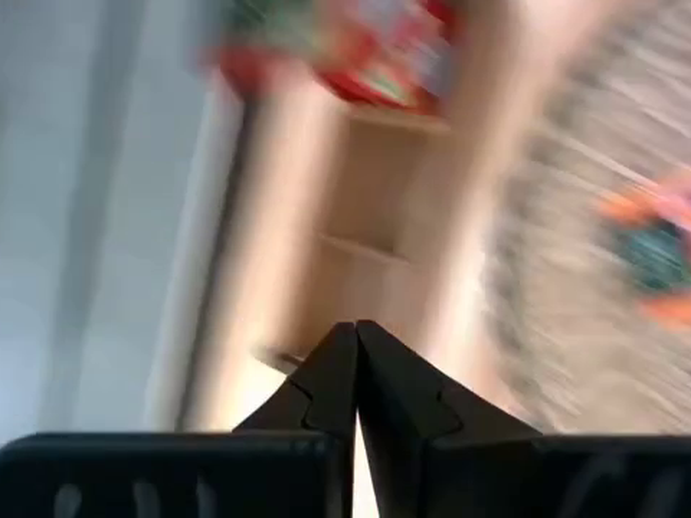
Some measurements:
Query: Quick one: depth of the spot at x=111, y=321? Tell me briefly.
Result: 166.9 centimeters, roughly.
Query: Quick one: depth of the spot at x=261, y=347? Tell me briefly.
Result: 35.2 centimeters, roughly.
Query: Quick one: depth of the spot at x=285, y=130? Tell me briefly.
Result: 34.4 centimeters, roughly.
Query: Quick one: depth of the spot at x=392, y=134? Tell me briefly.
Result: 29.8 centimeters, roughly.
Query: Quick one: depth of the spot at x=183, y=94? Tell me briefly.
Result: 151.4 centimeters, roughly.
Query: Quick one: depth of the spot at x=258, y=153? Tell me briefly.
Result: 35.3 centimeters, roughly.
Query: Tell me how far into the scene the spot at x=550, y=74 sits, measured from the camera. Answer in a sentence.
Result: That's 27.0 centimeters.
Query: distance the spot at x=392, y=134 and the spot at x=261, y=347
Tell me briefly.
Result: About 18.2 centimeters apart.
